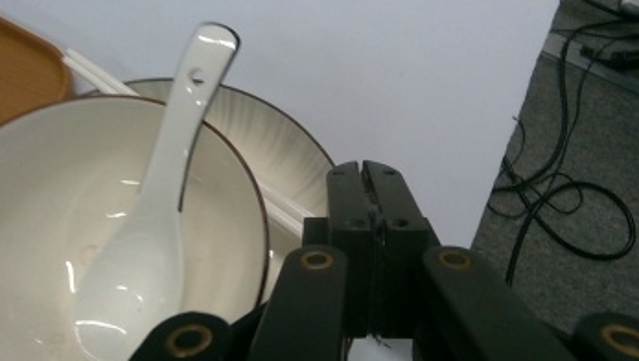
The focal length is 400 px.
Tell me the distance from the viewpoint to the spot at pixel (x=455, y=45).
27.0 cm
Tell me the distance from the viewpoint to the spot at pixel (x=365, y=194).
9.8 cm
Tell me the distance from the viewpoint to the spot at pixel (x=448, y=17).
27.9 cm
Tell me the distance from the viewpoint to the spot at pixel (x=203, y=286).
17.6 cm
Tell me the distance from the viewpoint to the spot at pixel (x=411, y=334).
8.0 cm
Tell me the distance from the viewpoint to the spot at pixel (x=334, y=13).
27.1 cm
